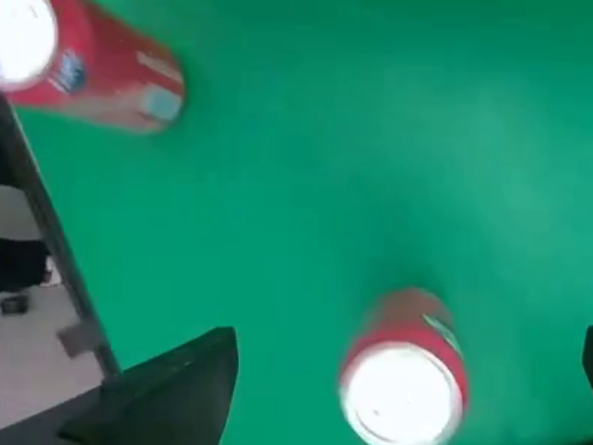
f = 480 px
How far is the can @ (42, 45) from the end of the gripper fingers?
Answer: around 232 millimetres
